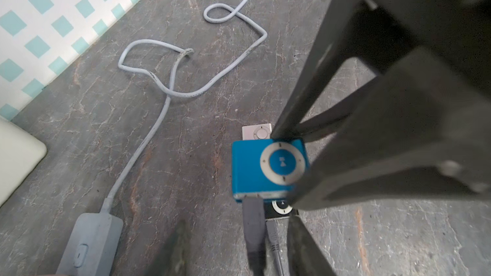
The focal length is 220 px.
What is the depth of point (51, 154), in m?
0.330
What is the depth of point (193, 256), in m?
0.234
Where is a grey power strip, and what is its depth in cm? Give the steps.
Pixel: (87, 260)
Opposite edges: (62, 255), (111, 268)
Size in the image = √((111 − 62)² + (268 − 255)²) = 51 px
Actual size ≈ 5.0 cm
Depth = focal length × actual size ÷ size in the image = 220 × 5.0 ÷ 51 = 21.6 cm
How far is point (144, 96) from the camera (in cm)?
36.5
